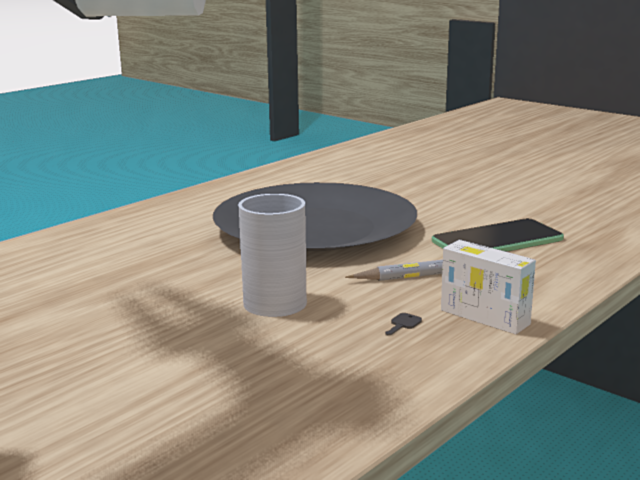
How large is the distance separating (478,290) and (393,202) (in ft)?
1.082

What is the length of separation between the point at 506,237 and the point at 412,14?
3.244 meters

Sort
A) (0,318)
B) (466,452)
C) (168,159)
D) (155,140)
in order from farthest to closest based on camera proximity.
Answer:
(155,140), (168,159), (466,452), (0,318)

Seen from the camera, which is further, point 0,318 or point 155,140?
point 155,140

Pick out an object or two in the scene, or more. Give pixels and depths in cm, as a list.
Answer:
- plate (333, 213): 114.3 cm
- phone (503, 235): 104.4 cm

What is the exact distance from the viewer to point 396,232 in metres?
1.015

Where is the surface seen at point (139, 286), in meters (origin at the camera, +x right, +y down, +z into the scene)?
(-0.196, 0.051, 0.931)

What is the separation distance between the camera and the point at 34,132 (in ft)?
14.233

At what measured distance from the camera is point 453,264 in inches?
32.99

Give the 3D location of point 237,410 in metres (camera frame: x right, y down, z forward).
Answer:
(-0.067, 0.138, 0.693)

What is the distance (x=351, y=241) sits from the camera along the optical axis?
1042mm

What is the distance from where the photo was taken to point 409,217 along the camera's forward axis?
1.072 metres

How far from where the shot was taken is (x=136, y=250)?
103.3cm

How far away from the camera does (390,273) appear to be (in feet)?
3.057

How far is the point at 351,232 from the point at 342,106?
3.558 metres

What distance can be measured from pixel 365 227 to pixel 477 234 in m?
0.141

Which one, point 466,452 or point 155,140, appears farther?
point 155,140

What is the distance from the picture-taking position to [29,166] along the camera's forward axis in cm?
373.1
